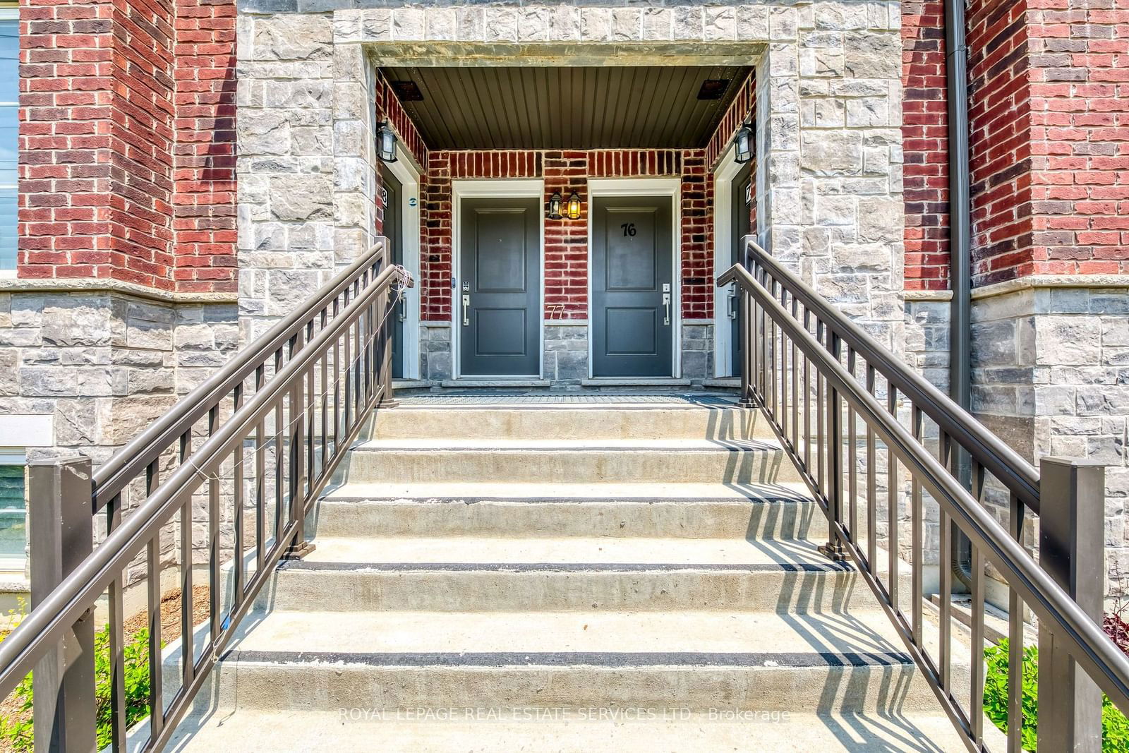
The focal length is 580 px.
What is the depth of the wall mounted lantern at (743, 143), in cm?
393.2
